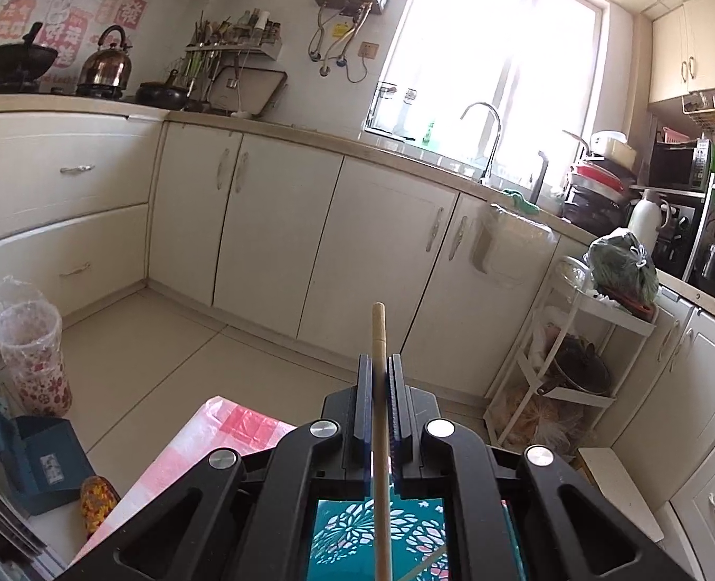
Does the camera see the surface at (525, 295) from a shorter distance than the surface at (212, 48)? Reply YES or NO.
YES.
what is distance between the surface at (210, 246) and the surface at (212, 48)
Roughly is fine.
1070 millimeters.
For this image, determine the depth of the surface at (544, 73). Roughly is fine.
1204 millimeters.
